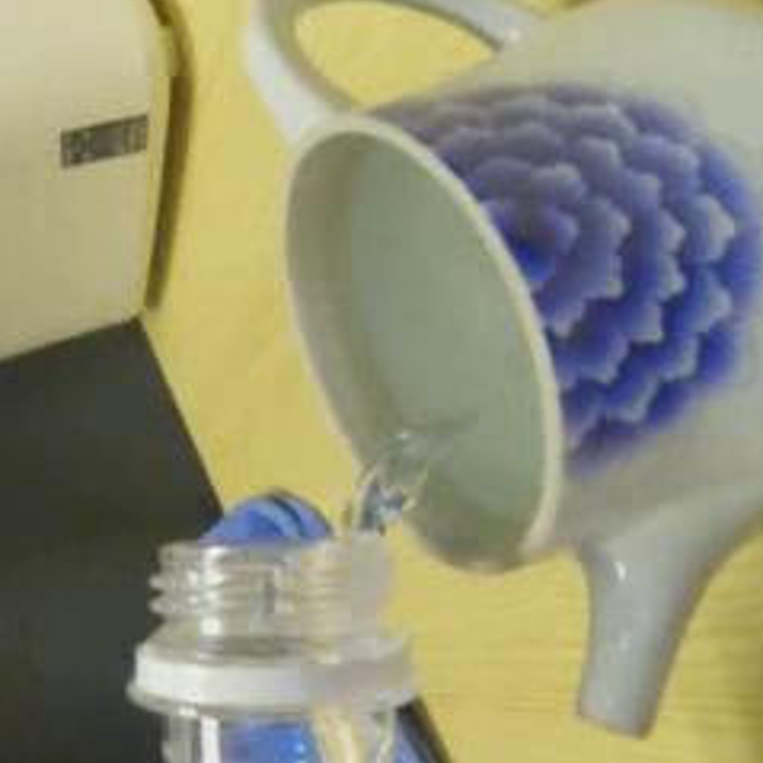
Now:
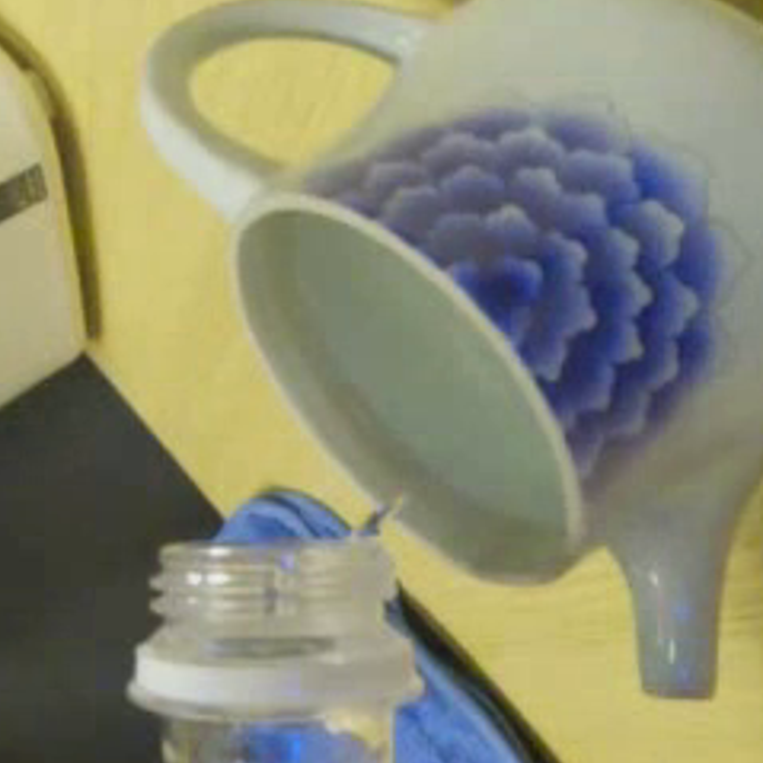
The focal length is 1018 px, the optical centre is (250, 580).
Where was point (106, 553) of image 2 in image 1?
[102, 513]
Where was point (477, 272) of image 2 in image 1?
[513, 214]
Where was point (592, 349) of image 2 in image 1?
[610, 318]
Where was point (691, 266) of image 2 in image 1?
[733, 269]
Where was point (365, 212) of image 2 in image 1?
[420, 139]
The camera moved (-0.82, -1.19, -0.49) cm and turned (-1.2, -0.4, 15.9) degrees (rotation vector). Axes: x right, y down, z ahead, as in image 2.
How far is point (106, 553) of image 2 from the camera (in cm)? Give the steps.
In image 1: (102, 513)
Lens distortion: too large to triangulate
Depth: about 53.8 cm
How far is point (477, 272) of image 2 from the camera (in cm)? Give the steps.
In image 1: (513, 214)
Lens distortion: too large to triangulate
Depth: about 8.8 cm
